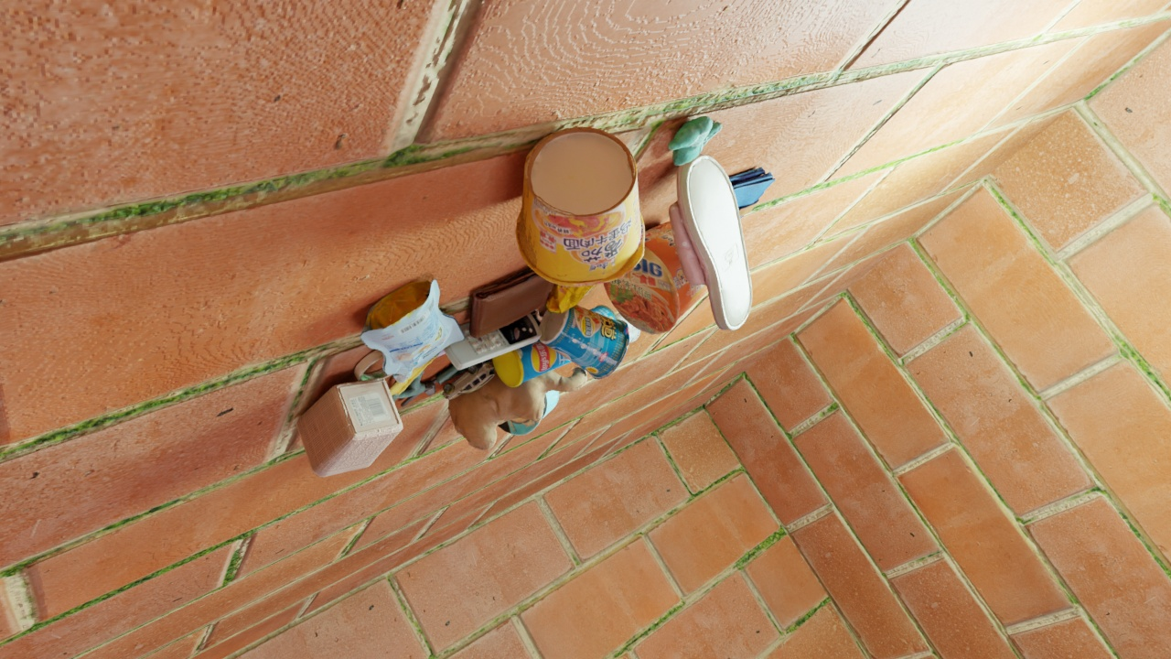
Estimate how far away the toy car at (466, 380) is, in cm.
128.6
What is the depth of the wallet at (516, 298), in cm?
112.4
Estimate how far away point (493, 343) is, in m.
1.161
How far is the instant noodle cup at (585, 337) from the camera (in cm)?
124.3
